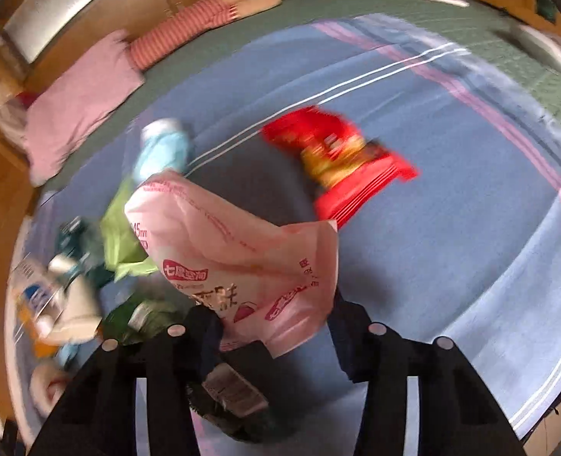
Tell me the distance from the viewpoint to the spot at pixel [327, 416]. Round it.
9 cm.
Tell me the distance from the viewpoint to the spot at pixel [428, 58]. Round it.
19 cm.
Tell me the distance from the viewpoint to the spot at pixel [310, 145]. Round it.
13 cm.
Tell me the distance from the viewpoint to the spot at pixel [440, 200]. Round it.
13 cm.
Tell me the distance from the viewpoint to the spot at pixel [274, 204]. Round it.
16 cm.
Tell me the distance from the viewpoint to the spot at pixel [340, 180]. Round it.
13 cm.
